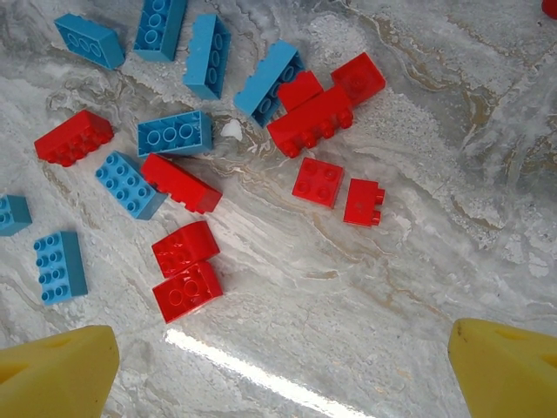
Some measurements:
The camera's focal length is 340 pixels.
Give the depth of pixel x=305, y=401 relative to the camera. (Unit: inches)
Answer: 10.3
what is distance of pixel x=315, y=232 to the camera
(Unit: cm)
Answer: 27.4
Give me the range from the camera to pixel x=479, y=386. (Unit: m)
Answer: 0.082
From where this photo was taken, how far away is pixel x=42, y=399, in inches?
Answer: 2.6
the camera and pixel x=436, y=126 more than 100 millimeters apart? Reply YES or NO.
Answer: YES
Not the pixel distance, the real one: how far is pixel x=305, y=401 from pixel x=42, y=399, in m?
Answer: 0.234
